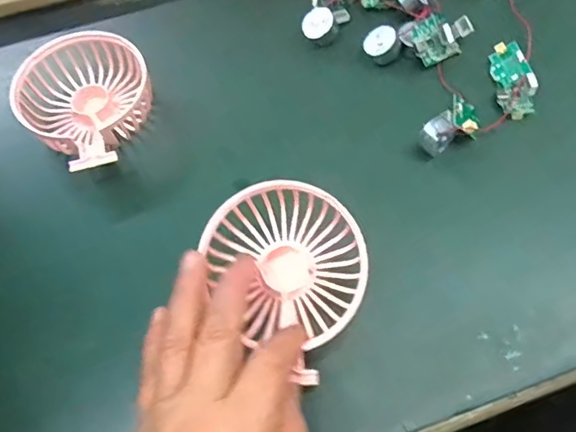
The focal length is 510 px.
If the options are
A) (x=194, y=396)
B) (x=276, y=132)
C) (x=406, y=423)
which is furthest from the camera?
(x=276, y=132)

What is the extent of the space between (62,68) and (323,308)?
0.255m

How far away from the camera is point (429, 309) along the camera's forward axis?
0.972ft

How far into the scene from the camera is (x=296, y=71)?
379 millimetres

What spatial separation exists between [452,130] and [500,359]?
0.466 ft

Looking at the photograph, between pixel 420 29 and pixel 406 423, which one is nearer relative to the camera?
pixel 406 423

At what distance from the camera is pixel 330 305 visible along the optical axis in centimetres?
29.9

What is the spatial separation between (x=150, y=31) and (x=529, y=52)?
0.286 metres

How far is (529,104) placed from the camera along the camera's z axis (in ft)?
1.145

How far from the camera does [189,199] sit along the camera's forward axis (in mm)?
359

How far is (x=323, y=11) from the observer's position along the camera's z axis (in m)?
0.378

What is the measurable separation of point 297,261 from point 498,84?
19.6 cm

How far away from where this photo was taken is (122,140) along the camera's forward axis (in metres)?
0.360

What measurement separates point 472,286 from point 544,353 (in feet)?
0.168

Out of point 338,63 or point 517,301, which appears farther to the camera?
point 338,63

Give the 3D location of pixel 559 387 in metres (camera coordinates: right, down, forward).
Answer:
(0.147, 0.093, 0.280)

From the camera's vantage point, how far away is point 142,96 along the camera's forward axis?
0.351 metres

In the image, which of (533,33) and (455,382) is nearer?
(455,382)

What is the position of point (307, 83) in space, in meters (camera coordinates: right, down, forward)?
(0.014, -0.098, 0.375)

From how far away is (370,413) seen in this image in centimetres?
27.6

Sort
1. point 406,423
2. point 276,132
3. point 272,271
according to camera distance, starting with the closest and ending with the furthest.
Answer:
point 406,423 → point 272,271 → point 276,132

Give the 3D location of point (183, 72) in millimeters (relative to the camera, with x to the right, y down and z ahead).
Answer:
(-80, -109, 387)

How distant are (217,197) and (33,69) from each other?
156 mm
